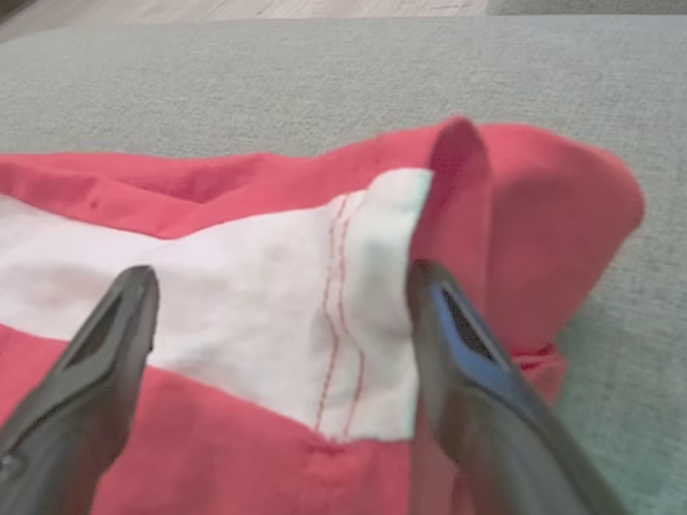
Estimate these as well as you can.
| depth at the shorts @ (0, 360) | 0.14 m |
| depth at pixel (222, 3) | 1.43 m |
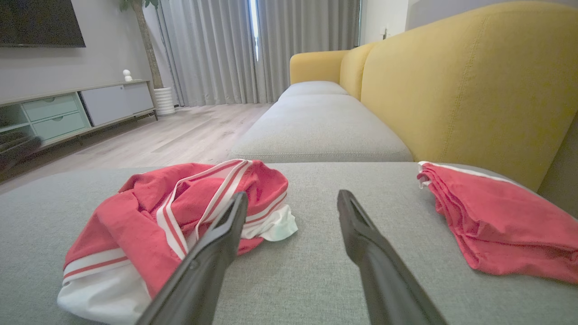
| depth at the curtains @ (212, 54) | 3.37 m |
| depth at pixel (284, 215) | 0.25 m |
